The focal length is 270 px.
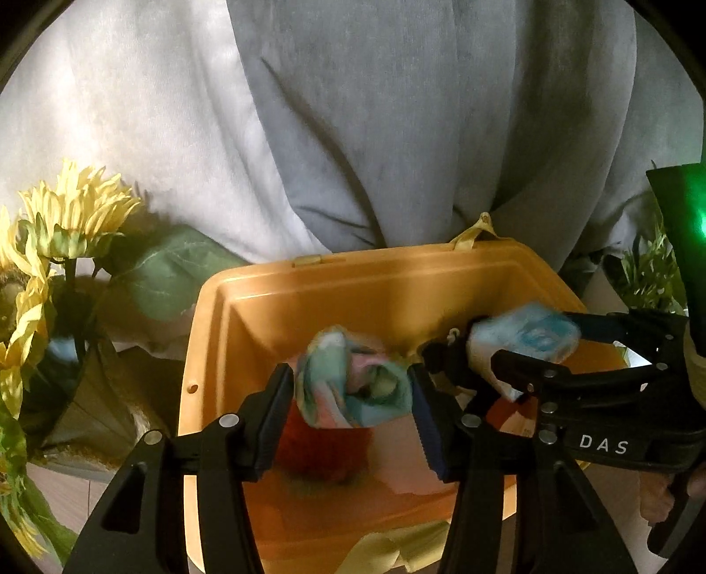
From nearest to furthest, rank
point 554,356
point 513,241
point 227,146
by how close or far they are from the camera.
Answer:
point 554,356, point 227,146, point 513,241

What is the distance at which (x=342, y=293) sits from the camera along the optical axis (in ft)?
0.669

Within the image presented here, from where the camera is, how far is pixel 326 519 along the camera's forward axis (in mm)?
151

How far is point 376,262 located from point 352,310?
0.145 ft

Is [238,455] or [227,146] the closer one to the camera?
[238,455]

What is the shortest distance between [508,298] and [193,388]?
0.914 feet

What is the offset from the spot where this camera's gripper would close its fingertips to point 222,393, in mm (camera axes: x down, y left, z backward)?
(16, 70, -1)

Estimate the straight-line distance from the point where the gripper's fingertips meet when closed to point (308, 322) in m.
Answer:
0.093

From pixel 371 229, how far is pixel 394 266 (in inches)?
2.37

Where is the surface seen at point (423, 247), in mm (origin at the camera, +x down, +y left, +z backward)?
(-43, -59, -212)

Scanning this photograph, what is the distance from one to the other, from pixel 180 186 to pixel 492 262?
0.262m

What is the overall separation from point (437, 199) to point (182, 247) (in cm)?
19.6

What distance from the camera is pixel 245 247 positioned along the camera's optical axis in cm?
20.3

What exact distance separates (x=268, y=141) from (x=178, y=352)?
26.1 cm

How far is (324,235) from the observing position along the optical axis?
0.282 meters

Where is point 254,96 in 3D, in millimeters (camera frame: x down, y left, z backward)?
(-171, 81, -170)

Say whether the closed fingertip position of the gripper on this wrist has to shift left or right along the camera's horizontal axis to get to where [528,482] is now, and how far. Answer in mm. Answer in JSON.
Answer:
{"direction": "right", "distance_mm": 47}

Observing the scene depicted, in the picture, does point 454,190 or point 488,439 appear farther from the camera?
point 454,190

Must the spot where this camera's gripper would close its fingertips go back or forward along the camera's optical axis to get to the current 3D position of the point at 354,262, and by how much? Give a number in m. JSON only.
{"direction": "forward", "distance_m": 0.066}

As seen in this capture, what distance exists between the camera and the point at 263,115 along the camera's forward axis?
0.605 feet

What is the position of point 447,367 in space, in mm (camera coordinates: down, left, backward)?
(60, -87, -229)

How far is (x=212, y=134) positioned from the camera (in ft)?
0.459

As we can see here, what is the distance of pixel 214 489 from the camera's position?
4.4cm

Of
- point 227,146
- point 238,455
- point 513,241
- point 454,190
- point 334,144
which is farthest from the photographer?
point 513,241

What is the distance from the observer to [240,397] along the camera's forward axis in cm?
15.7

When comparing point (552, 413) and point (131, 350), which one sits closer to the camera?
point (552, 413)

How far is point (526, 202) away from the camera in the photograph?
0.195m
